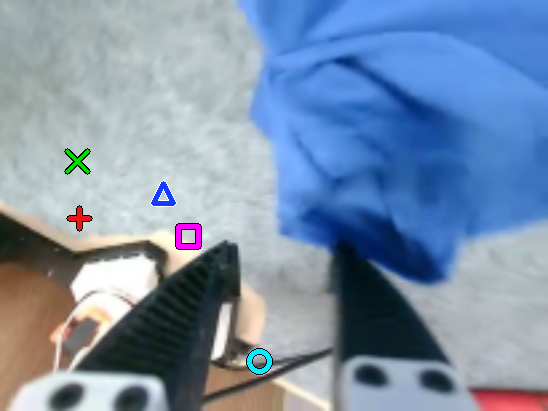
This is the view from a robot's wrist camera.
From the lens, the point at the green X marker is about 18.5 centimetres away.
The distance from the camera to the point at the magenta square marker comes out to 20.7 centimetres.
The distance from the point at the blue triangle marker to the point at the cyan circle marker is 17.1 centimetres.
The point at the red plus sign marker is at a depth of 21.6 centimetres.
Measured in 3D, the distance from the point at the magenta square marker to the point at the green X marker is 6.5 centimetres.
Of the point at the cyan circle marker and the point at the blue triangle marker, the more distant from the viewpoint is the point at the cyan circle marker.
